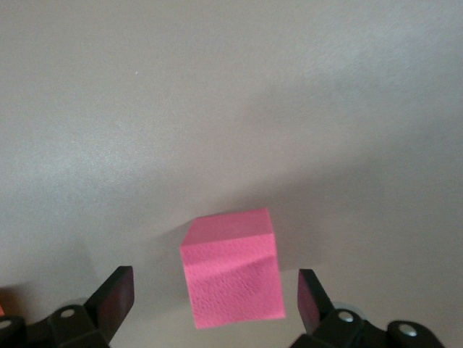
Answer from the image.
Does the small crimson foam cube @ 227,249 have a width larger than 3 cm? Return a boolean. true
